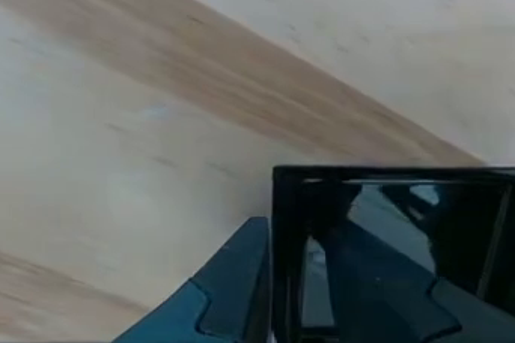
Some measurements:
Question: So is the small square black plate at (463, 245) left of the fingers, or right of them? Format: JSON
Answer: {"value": "right"}

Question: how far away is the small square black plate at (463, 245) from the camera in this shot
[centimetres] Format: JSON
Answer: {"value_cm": 11.1}

